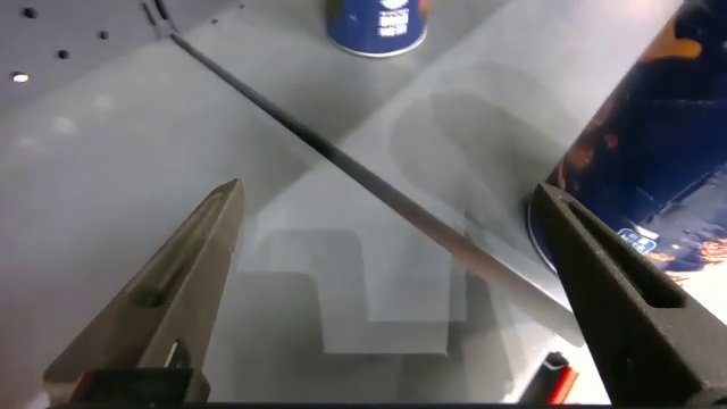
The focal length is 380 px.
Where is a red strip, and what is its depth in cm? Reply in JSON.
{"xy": [569, 376], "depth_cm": 14.8}
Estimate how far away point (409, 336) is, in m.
0.158
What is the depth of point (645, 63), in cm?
11.2
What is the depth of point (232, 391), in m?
0.146
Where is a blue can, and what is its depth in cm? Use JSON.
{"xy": [377, 27], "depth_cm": 21.8}
